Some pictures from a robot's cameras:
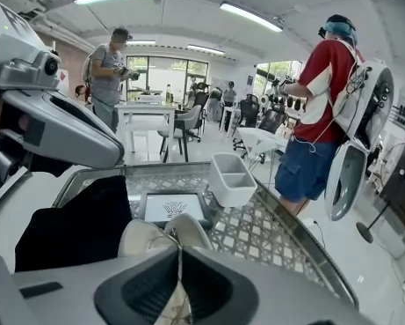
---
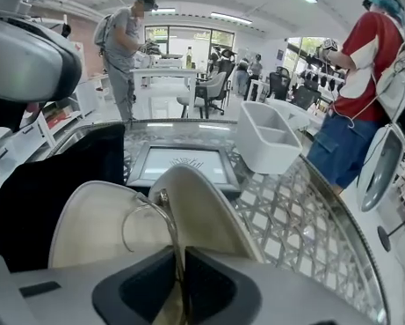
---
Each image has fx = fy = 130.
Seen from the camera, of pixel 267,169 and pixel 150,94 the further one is pixel 150,94.
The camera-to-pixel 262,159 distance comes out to 0.2m.
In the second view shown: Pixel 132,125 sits 0.3m from the camera.
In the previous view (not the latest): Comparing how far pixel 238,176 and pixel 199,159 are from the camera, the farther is pixel 199,159.
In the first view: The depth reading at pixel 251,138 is 1.3m.
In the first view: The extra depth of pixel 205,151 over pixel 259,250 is 2.3m.
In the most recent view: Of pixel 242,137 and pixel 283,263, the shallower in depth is pixel 283,263.
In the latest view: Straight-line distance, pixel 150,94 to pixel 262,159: 1.3m.
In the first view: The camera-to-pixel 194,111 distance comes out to 1.6m.
